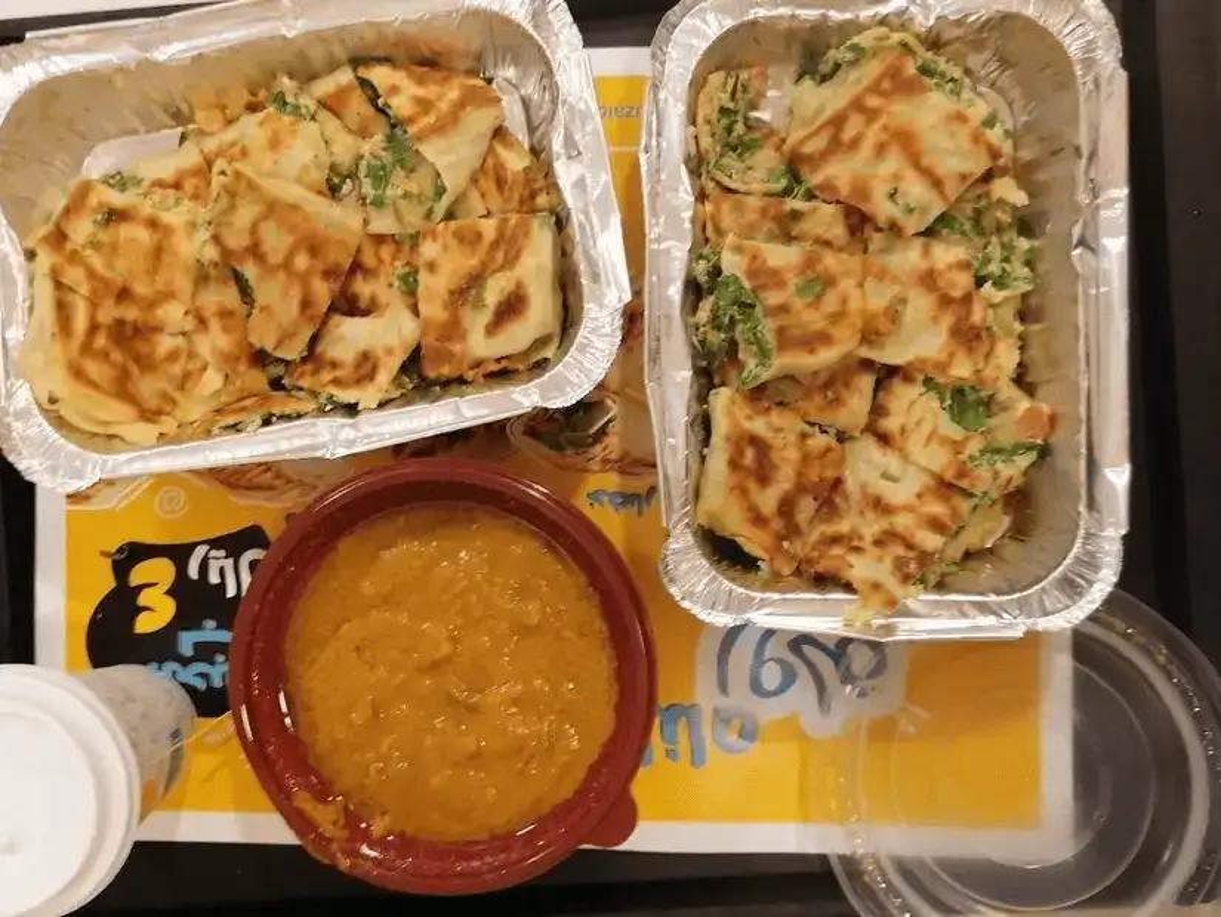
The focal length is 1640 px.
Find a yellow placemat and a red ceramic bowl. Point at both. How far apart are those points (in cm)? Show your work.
Yellow placemat: at (709, 678), depth ≈ 56.3 cm
Red ceramic bowl: at (289, 755), depth ≈ 51.3 cm
Offset across the image ≈ 13.6 cm
Depth offset = 56.3 − 51.3 = 5.0 cm
Total distance = √(offset across the image² + depth offset²) = √(13.6² + 5.0²) = 14.5 cm
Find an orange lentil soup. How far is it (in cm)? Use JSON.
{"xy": [449, 673], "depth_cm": 50.9}
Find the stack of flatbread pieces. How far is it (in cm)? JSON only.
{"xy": [860, 317], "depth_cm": 51.4}
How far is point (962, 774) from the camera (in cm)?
56.5
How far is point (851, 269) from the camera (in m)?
0.519
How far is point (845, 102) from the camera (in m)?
0.523
